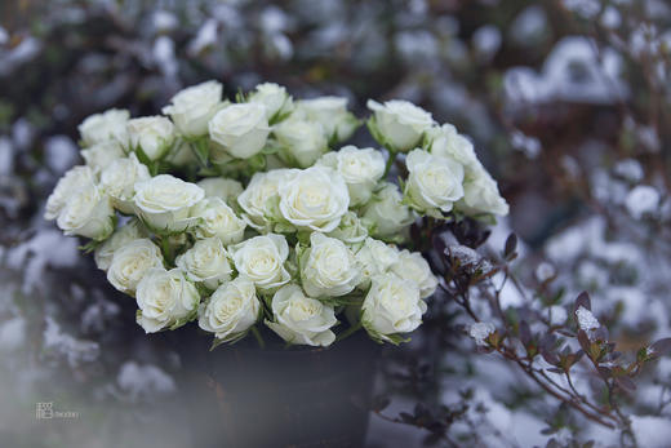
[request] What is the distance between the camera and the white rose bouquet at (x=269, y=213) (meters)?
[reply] Around 0.608m.
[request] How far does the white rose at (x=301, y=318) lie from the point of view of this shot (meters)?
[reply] Around 0.569m.
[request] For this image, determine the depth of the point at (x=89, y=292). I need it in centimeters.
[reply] Around 88.1cm.
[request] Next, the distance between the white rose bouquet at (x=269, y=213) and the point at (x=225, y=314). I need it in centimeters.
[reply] Around 8.0cm.
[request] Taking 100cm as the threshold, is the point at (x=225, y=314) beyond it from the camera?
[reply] No.
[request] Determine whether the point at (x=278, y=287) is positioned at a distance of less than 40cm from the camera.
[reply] No.
